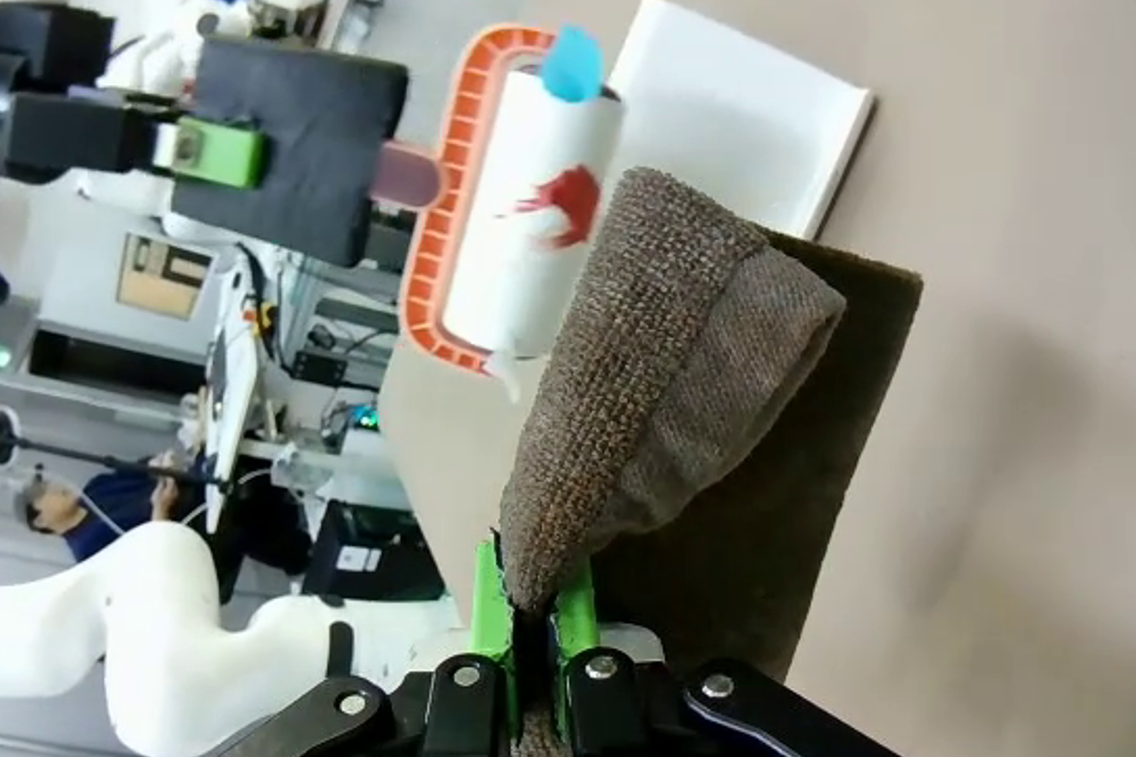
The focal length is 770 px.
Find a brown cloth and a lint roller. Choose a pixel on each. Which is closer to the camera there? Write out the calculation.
Brown cloth: at (697, 328), depth ~ 11.9 cm
Lint roller: at (501, 240), depth ~ 28.0 cm
Compare the depths: 11.9 < 28.0
Answer: brown cloth
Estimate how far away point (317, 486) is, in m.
2.284
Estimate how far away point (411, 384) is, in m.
0.742
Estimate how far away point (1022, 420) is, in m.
0.227
